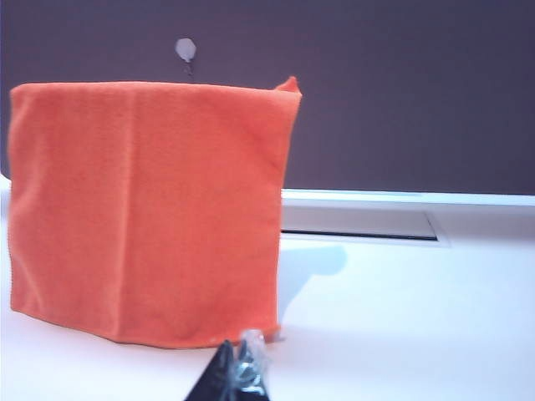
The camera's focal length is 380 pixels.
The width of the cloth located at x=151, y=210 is 0.282m.
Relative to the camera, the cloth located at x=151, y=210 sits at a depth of 0.348m.
